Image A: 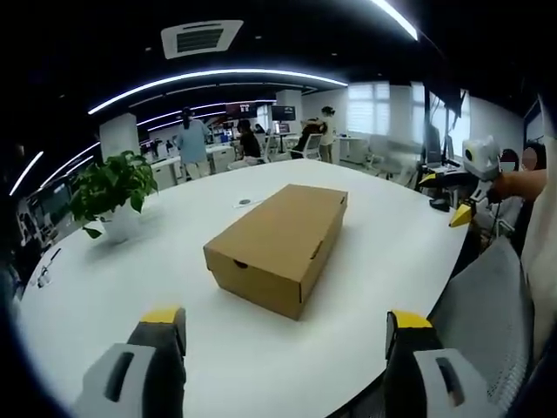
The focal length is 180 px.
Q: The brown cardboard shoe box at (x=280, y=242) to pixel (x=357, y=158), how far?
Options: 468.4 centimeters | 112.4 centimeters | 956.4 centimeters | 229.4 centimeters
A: 468.4 centimeters
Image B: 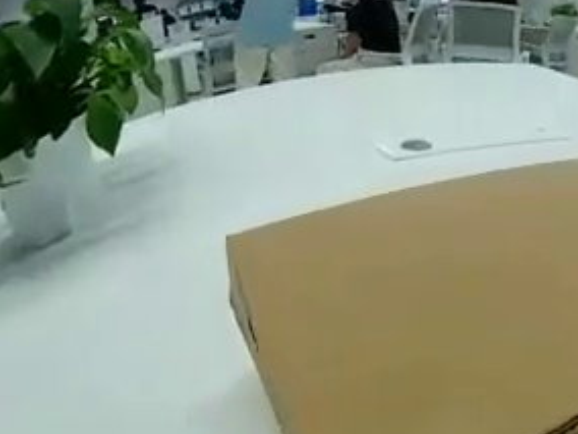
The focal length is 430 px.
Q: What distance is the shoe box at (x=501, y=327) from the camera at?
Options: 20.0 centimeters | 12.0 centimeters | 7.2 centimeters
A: 12.0 centimeters
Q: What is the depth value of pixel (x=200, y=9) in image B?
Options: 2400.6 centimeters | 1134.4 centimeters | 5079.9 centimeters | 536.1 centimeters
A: 536.1 centimeters
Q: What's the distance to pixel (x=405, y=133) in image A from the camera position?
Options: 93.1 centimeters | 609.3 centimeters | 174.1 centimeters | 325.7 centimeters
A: 325.7 centimeters
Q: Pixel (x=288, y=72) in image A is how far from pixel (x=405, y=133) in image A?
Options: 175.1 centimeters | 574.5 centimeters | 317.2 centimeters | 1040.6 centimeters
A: 317.2 centimeters
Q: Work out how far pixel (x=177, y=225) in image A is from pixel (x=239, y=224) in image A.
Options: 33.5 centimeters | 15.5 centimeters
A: 33.5 centimeters
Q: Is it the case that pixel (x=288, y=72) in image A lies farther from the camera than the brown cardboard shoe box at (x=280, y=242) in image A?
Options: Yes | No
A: Yes
